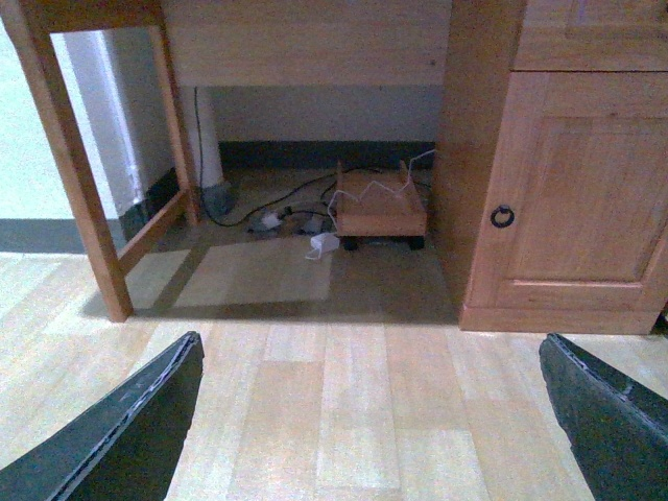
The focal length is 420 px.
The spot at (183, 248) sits 1251mm from the camera.
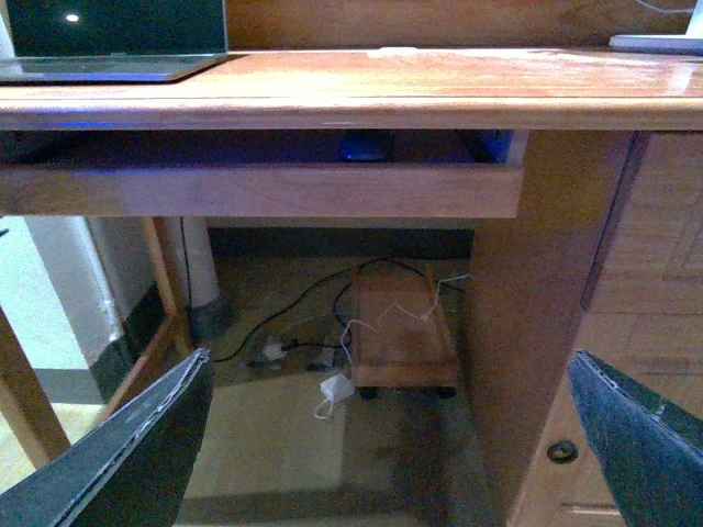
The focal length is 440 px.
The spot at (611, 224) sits 450mm from the camera.
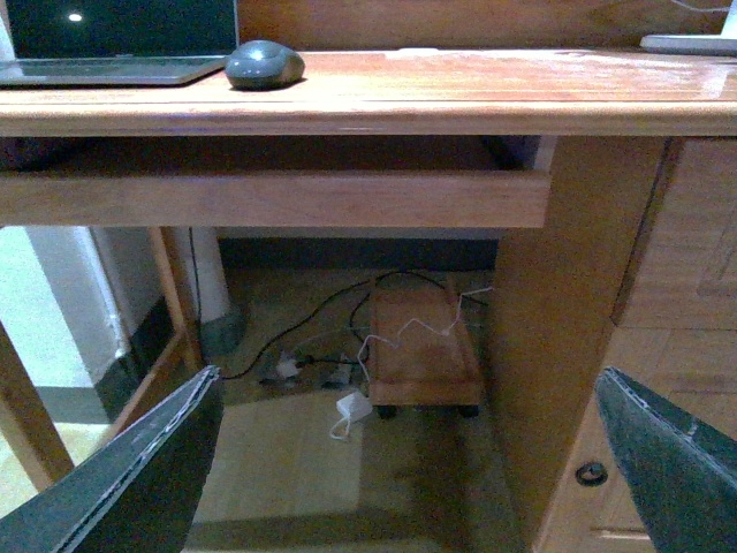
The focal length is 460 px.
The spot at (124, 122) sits 377mm from the camera.
